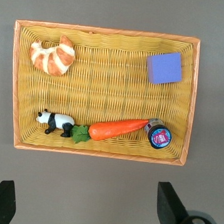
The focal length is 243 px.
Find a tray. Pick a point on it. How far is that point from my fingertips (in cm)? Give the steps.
Where the fingertips would meet: at (86, 196), depth ≈ 16.4 cm
Tray: at (106, 89), depth ≈ 58.6 cm
Forward = object depth − fingertip depth = 58.6 − 16.4 = 42.2 cm
Right of the fingertips ≈ 2.3 cm
Down from the fingertips ≈ -9.8 cm
Straight-line distance = √(forward² + right² + down²) = √(42.2² + 2.3² + (-9.8)²) = 43.4 cm
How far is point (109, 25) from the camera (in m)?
0.565
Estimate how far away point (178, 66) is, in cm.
50.7
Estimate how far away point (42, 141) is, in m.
0.567
